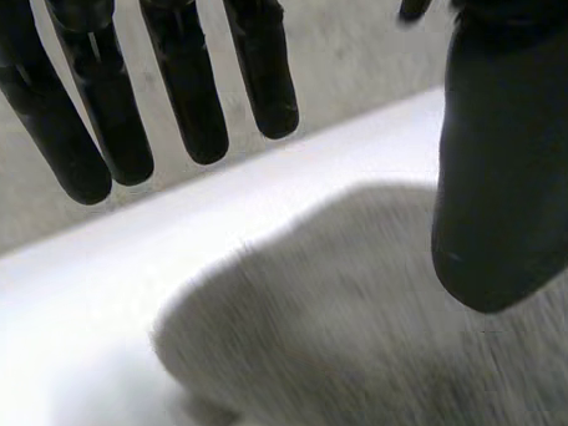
Looking at point column 344, row 80 and point column 74, row 222, the one further back is point column 344, row 80.
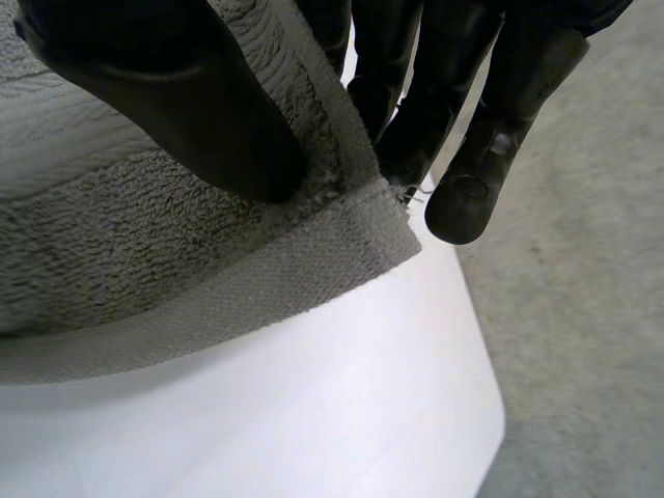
Looking at point column 440, row 435 and point column 493, row 335, the one further back is point column 493, row 335.
